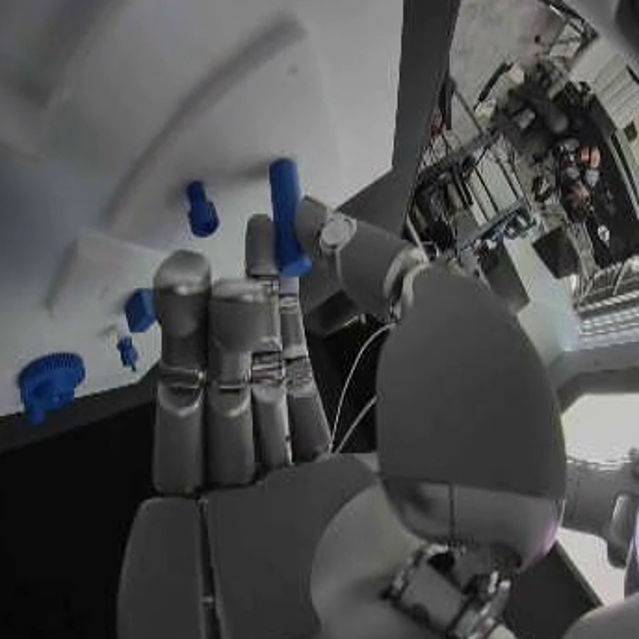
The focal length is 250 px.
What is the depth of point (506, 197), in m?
2.518
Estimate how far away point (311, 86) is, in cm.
9.6
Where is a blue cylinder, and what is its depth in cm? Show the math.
Location: (203, 216)
Edge pixels: (194, 183), (207, 235)
Size in the image = √((207 - 194)² + (235 - 183)²) = 54 px
Physical size ≈ 2.2 cm
Depth = focal length · physical size / size in the image = 250 · 2.2 / 54 = 10.2 cm
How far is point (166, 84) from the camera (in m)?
0.060
